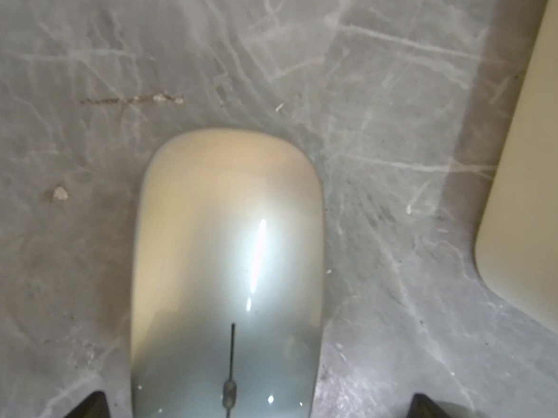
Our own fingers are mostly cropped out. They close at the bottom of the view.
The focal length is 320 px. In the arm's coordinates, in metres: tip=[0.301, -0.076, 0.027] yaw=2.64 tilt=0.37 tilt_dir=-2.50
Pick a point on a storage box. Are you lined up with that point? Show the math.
Storage box: pixel (524, 177)
Spot straight below the gripper: (252, 411)
Gap right in the picture: about 0.089 m
Gap up in the picture: about 0.066 m
Picture right, in the arm's axes = (cos(yaw), sin(yaw)) = (cos(2.64), sin(2.64)) = (-0.877, 0.481)
Picture up, in the arm's axes = (-sin(yaw), cos(yaw)) = (-0.481, -0.877)
Move = gap right * picture right + gap up * picture up = 0.089 * (-0.877, 0.481) + 0.066 * (-0.481, -0.877) = (-0.110, -0.015) m
New position = tip + move = (0.301, -0.076) + (-0.110, -0.015) = (0.191, -0.091) m
Length of the move = sqrt((-0.110)^2 + (-0.015)^2) = 0.111 m
Lined up (within 0.02 m)? 0.111 >= 0.02, so no
